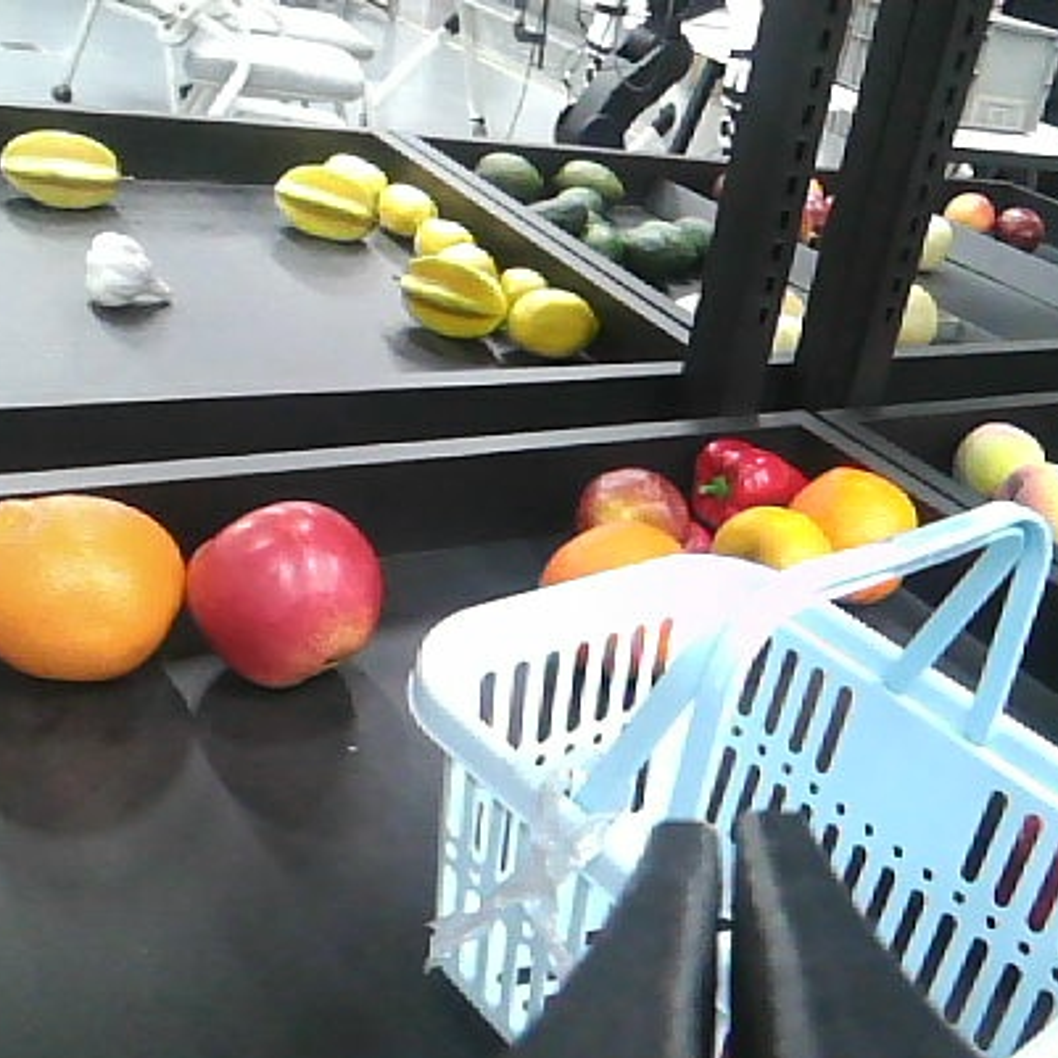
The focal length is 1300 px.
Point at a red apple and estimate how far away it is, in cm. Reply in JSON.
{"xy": [288, 581], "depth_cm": 65.6}
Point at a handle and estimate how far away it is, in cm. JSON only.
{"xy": [1014, 539], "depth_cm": 48.0}
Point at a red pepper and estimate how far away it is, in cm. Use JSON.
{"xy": [740, 476], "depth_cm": 94.2}
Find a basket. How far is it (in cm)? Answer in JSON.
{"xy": [1014, 885], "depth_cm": 54.9}
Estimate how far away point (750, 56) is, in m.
0.936
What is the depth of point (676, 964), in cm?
8.8
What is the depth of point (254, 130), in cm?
145.3
